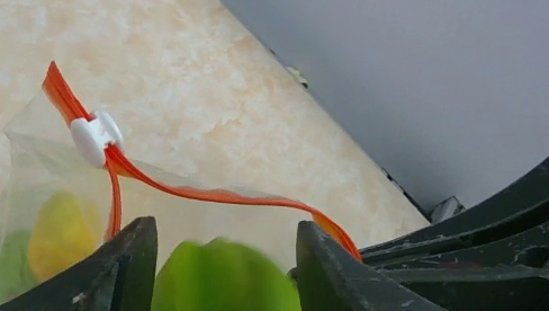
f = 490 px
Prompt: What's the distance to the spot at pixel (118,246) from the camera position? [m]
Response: Looking through the camera, the spot at pixel (118,246) is about 0.113 metres away.

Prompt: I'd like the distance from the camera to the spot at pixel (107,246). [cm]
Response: Along the camera's viewing axis, the spot at pixel (107,246) is 11.4 centimetres out.

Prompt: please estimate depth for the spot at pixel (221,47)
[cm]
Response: Measured from the camera, the spot at pixel (221,47) is 56.4 centimetres away.

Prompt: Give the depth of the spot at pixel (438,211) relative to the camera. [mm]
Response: In camera coordinates, the spot at pixel (438,211) has a depth of 650 millimetres.

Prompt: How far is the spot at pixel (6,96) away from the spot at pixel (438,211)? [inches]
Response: From the spot at pixel (6,96) to the spot at pixel (438,211) it is 20.5 inches.

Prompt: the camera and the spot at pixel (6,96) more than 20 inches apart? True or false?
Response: false

